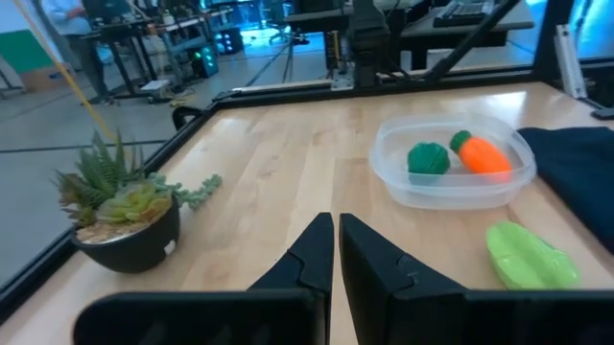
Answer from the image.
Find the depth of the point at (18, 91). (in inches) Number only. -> 199.8
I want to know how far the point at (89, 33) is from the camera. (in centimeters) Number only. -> 370.4
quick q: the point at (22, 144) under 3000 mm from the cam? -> No.
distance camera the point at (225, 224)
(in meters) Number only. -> 0.377
